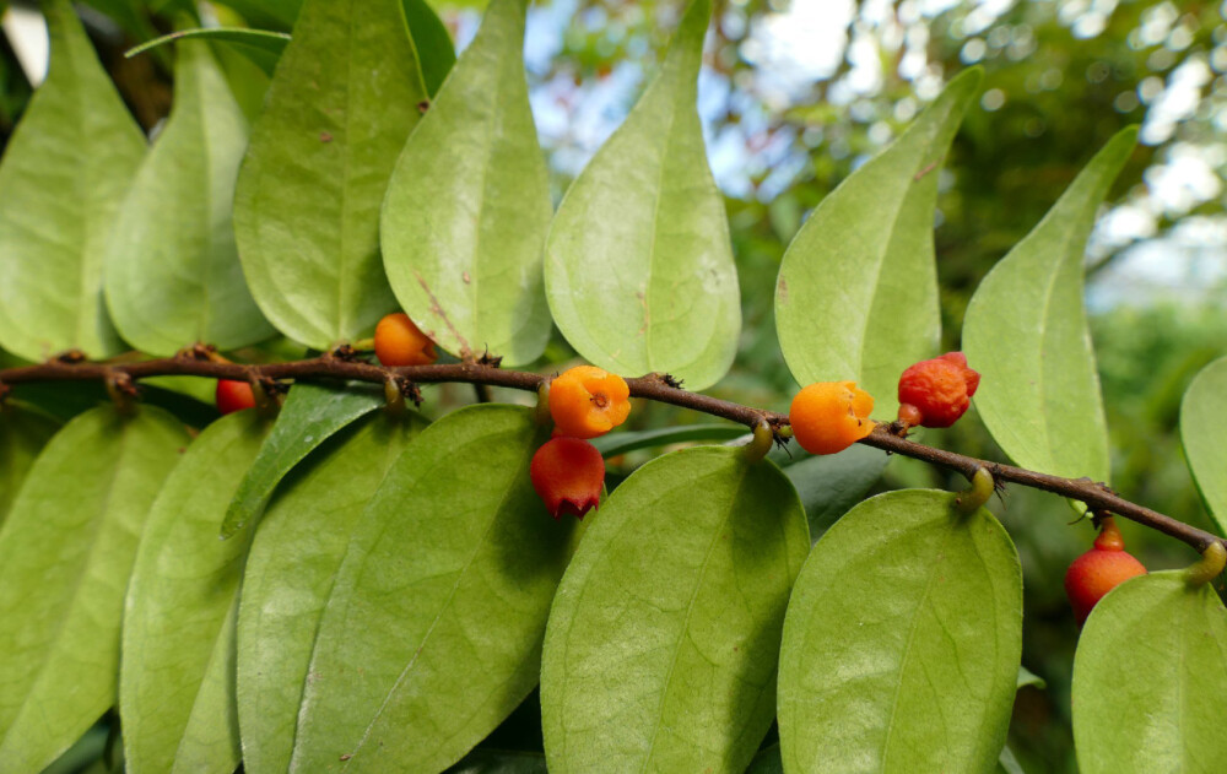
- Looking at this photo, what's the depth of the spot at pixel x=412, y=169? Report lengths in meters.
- Maybe 0.148 m.
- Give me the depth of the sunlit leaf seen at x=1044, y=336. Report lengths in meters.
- The sunlit leaf seen at x=1044, y=336 sits about 0.158 m away.
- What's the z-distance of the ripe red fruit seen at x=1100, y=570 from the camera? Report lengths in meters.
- The camera is 0.139 m from the ripe red fruit seen at x=1100, y=570.
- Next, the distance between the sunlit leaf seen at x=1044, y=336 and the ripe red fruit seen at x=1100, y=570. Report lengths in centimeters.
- The distance is about 4.1 cm.
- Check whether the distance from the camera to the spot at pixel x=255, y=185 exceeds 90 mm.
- yes
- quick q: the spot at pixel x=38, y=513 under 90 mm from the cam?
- no
